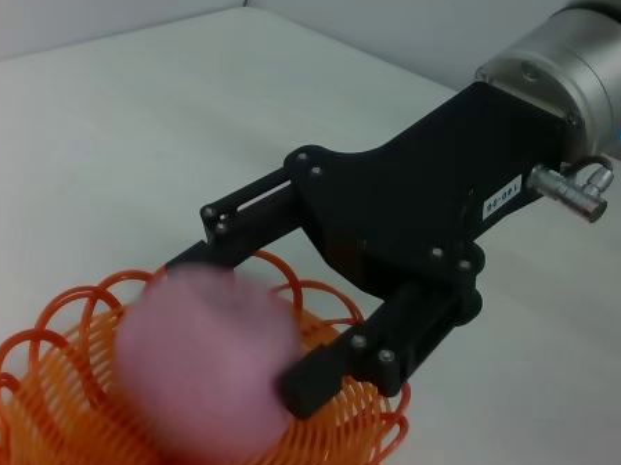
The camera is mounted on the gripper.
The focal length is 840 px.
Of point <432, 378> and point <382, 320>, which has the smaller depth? I'd say point <382, 320>.
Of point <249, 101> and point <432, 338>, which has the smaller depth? I'd say point <432, 338>.
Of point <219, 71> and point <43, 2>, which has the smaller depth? I'd say point <43, 2>.
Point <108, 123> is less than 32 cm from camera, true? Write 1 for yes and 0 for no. 0
